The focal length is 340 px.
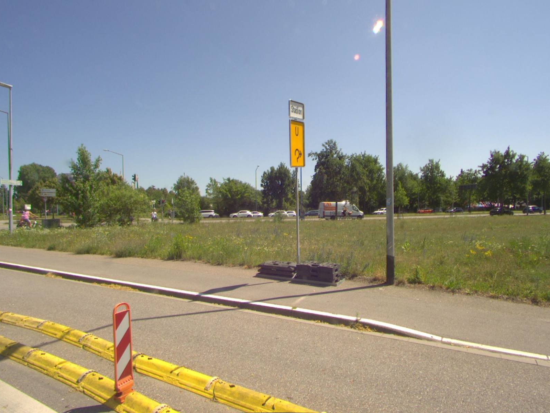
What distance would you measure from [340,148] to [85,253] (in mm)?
39466

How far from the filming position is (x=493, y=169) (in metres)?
55.0

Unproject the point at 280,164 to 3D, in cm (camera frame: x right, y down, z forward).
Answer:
(111, -826, 6937)

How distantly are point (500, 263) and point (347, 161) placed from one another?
39.7 m

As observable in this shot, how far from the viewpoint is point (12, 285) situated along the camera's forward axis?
7307mm

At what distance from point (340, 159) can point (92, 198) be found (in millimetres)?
32144

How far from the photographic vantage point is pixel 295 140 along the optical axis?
6.98 meters

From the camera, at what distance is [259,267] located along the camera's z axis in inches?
290

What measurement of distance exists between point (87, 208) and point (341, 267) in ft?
76.5

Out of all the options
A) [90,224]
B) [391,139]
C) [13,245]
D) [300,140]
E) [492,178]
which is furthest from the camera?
[492,178]

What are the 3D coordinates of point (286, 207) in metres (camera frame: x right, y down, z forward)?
(2.70, 0.22, 76.60)

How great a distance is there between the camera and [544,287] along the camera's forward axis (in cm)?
548

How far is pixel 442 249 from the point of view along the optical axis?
10.8 meters

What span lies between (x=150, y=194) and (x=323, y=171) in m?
22.5

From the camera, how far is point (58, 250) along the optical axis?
1278 cm

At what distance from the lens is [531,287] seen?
5791mm

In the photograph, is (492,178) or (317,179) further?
(492,178)

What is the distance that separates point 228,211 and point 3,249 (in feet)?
196

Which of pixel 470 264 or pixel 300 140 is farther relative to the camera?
pixel 470 264

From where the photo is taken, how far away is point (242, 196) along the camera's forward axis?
225ft

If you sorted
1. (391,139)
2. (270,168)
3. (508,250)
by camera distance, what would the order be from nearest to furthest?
1. (391,139)
2. (508,250)
3. (270,168)

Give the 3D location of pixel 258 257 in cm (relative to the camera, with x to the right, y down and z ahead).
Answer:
(-44, 130, 889)

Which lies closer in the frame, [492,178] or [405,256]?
[405,256]
